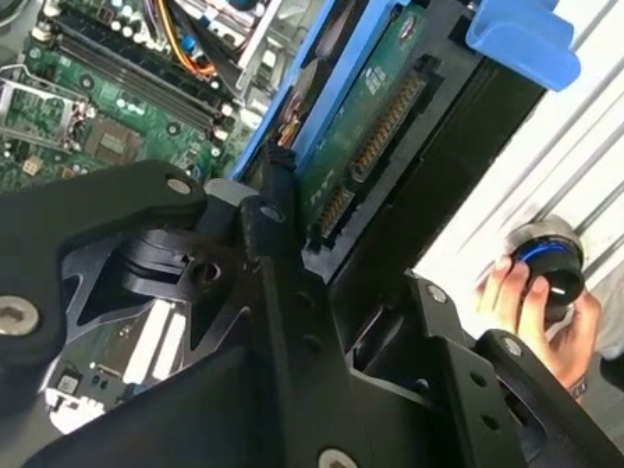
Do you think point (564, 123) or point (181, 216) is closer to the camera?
point (181, 216)
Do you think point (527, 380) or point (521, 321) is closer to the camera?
point (527, 380)
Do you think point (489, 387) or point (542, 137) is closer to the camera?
point (489, 387)
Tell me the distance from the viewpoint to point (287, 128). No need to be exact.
173 mm
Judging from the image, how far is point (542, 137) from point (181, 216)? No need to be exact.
421 mm
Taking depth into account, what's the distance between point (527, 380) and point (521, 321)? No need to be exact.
385 mm
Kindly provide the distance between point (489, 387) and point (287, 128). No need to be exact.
106 mm
